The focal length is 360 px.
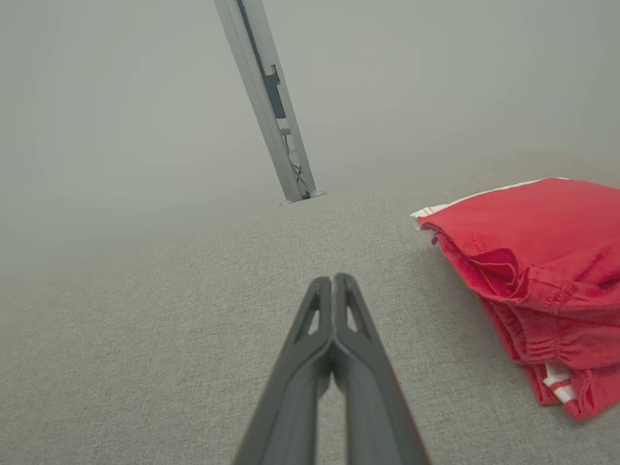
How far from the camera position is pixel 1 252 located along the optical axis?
88.4cm

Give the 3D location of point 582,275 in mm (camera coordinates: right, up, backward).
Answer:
(146, -23, -187)

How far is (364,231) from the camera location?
0.388 m

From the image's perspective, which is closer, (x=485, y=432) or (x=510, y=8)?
(x=485, y=432)

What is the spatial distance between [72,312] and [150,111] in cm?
46.5

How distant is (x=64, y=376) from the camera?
316 mm

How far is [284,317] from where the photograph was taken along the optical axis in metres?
0.304

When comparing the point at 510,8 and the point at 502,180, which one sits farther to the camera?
the point at 510,8

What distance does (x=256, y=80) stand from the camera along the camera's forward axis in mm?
714

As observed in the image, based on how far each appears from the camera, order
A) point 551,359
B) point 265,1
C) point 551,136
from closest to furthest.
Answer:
point 551,359, point 265,1, point 551,136

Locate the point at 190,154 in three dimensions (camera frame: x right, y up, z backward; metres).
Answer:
(-0.250, 0.162, -0.778)

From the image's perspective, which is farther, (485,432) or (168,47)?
(168,47)

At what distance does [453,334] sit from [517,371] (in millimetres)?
46

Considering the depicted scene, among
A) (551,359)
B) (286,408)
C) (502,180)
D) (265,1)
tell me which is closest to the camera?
(286,408)

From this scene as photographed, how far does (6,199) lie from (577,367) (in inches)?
40.94

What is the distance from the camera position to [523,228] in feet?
0.757

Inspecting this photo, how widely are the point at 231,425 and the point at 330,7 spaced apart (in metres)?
0.678

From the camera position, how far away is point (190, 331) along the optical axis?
1.051 ft

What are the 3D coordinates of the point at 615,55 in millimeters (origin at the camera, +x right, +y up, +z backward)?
(603, 352, -692)

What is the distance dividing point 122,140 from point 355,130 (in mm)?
475

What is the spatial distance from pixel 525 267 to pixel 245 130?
0.664m

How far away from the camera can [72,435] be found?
26.2cm

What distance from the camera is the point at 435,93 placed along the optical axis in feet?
2.401
